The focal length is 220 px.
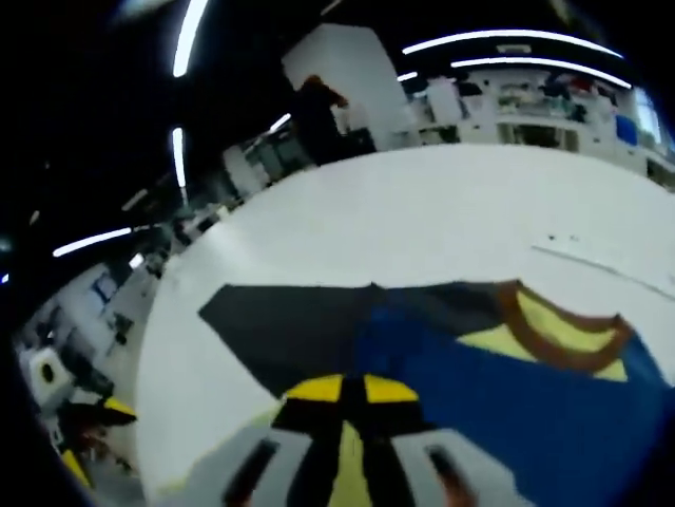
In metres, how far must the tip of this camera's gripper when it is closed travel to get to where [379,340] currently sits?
0.051

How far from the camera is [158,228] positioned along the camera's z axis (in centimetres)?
349.4

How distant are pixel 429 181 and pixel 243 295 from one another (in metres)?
0.435

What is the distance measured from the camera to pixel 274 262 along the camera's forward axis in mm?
383

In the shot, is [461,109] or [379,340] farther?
[461,109]

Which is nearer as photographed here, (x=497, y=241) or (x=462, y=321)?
(x=462, y=321)

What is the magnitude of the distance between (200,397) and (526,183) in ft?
1.983

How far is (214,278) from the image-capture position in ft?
1.502

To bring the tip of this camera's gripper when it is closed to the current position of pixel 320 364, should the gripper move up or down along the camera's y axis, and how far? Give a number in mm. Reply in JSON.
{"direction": "down", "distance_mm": 26}

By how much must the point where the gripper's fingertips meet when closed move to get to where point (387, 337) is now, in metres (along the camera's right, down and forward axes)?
(0.022, 0.000, 0.049)

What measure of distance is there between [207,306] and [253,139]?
544.4 centimetres

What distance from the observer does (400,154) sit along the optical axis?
31.36 inches

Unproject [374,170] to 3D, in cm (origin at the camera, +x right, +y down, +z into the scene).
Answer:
(9.2, -33.5, 68.2)

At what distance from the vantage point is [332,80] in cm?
193.4

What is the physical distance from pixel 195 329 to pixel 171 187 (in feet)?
17.103

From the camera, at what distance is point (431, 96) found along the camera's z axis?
1542mm

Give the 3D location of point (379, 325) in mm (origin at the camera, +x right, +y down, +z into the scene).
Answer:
(28, 48, 190)

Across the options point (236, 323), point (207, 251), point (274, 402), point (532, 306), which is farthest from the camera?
point (207, 251)

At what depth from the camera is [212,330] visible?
0.937ft

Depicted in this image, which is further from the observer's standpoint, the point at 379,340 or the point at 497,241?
the point at 497,241

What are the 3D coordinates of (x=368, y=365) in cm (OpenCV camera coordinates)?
(1.7, 7.4, 16.1)

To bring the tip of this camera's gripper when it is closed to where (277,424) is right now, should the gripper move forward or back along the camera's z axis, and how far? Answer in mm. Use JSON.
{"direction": "back", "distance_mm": 65}

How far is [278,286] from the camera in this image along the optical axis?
1.018ft

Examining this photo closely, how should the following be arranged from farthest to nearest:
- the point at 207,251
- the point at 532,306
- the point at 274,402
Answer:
1. the point at 207,251
2. the point at 274,402
3. the point at 532,306

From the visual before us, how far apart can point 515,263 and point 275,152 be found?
5477 mm

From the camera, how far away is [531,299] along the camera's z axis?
13.6 centimetres

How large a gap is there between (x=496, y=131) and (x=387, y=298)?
6.986 ft
